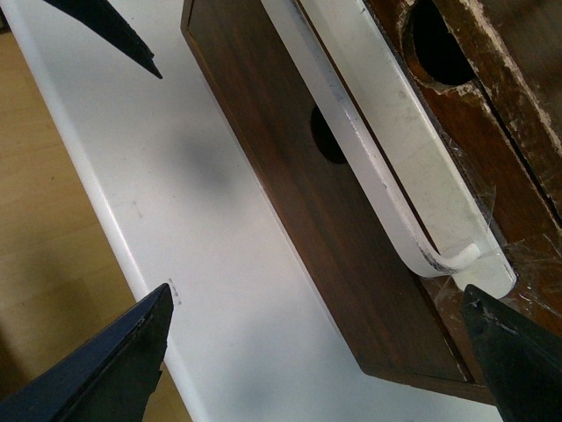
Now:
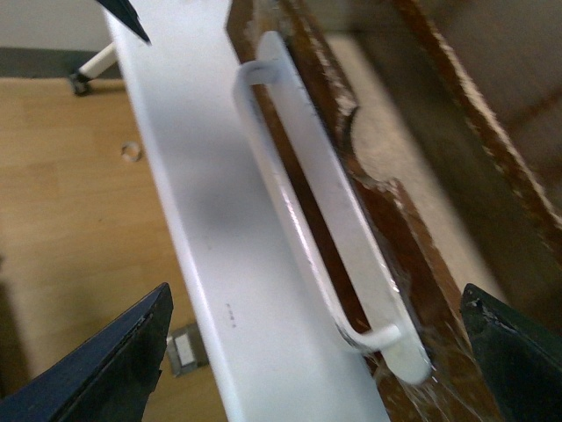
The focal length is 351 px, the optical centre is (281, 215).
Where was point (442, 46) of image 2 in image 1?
out of view
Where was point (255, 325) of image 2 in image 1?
[205, 300]
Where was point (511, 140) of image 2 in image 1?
[511, 46]
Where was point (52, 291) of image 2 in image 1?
[12, 259]
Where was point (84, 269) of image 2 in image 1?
[44, 233]
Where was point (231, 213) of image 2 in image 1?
[164, 169]
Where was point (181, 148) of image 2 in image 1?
[91, 92]
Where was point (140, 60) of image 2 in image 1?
out of view
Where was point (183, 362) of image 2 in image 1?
hidden
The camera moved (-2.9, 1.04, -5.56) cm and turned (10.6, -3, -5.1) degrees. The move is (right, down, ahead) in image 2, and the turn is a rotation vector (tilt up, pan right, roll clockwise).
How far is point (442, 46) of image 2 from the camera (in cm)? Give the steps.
Same point in image 1: out of view, so can't triangulate
Depth by eye ~ 19.8 cm
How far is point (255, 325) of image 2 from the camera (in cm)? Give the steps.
Same point in image 1: (205, 300)
Lens distortion: small
With the camera's turn undone = (205, 300) rotated by (-10.6, 3, 5.1) degrees = (209, 365)
Disparity in x = 209 - 255 = -46 px
Pixels from centre = 209 - 281 = -72 px
Depth = (focal length * move right - pixels from centre * move ahead) / disparity = (351 * (-2.9) - (-72) * (-5.56)) / (-46) = (-1017.9 - 400.32) / (-46) = -1418.22 / (-46) = 30.8 cm
